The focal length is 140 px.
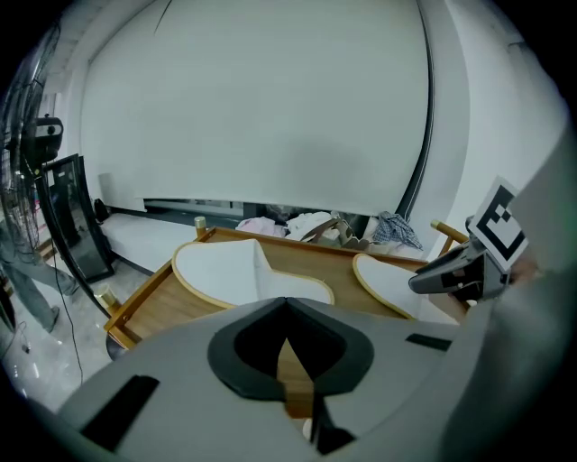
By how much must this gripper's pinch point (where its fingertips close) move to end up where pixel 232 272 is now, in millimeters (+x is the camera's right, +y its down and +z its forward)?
(-84, 4, 73)

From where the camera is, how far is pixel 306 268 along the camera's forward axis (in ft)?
0.841

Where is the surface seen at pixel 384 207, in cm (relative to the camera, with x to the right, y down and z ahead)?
(58.5, -14.6, 68.9)

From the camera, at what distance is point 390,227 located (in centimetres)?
57.7

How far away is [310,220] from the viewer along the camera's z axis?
622 millimetres

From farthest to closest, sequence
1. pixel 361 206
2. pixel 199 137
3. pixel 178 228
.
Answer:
pixel 178 228 → pixel 361 206 → pixel 199 137

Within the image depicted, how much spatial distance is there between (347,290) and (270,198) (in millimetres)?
564

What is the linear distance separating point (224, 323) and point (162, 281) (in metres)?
0.185

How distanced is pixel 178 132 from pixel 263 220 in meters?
0.657

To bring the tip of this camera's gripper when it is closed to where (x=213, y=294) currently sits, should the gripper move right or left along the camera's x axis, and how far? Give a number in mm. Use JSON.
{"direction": "left", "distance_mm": 105}

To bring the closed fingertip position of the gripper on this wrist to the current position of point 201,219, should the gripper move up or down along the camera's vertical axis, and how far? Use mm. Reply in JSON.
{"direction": "up", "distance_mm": 83}

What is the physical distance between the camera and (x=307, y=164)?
584 mm

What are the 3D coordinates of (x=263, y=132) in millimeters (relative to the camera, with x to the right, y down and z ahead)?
(-93, -440, 510)

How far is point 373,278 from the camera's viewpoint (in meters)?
0.227

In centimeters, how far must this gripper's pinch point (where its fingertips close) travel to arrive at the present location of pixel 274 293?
8.5

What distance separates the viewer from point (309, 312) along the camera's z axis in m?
0.079

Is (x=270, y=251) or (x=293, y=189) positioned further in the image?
(x=293, y=189)

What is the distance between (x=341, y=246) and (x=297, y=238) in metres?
0.179

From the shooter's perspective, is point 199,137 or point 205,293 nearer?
point 205,293

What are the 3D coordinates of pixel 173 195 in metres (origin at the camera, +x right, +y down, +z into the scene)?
(-0.653, -0.220, 0.650)

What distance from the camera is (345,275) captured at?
0.249 meters

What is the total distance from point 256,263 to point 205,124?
0.705 m

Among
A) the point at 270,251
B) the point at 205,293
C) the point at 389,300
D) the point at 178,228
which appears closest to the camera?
the point at 205,293

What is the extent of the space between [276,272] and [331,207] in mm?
575

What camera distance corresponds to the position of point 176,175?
59.5 cm

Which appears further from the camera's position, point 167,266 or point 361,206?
point 361,206

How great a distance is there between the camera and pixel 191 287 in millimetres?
161
